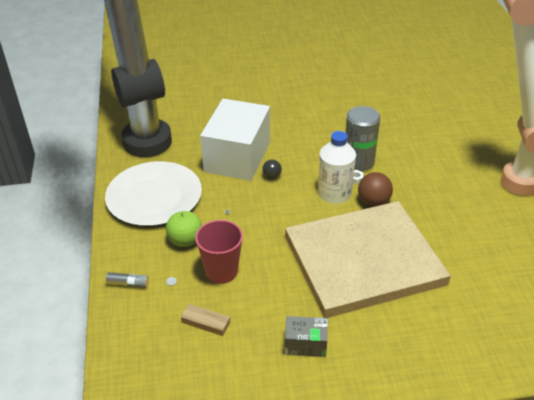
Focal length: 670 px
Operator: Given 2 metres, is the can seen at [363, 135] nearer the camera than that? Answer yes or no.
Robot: yes
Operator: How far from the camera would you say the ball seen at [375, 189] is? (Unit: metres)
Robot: Depth: 1.25 metres.
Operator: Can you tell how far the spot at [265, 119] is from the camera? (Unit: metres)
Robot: Its depth is about 1.37 metres.
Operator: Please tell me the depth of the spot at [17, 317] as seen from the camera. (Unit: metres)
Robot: Maybe 2.03 metres.
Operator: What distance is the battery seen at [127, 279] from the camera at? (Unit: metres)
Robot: Roughly 1.14 metres.
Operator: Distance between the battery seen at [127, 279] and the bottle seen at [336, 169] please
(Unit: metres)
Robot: Estimated: 0.43 metres.
